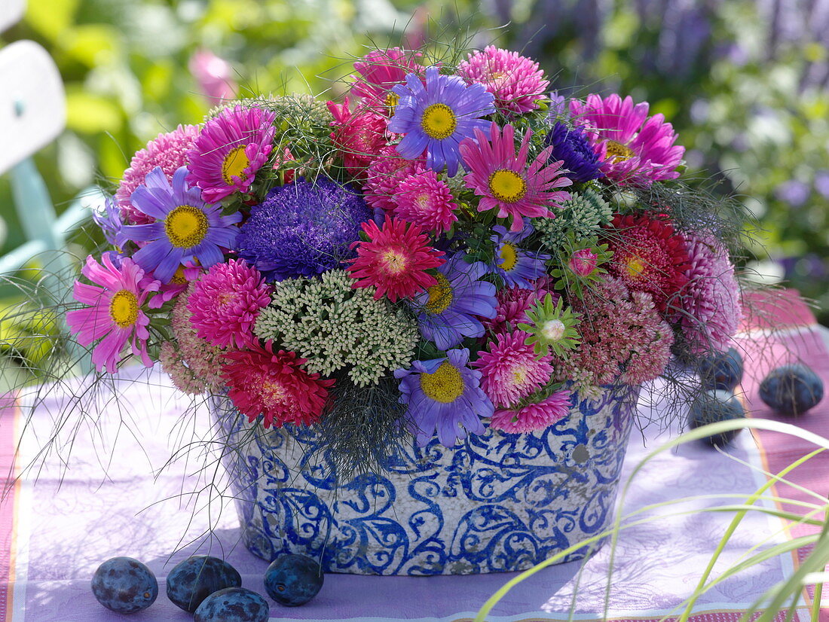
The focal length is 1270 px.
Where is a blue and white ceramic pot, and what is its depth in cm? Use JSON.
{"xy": [435, 495], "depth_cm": 74.3}
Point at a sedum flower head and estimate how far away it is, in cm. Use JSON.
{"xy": [338, 326], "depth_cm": 67.2}
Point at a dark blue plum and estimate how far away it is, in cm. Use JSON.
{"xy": [199, 580], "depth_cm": 71.9}
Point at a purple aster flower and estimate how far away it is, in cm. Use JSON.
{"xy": [303, 230], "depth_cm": 68.1}
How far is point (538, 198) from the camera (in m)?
0.68
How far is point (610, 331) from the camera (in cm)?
70.6
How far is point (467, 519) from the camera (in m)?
0.76
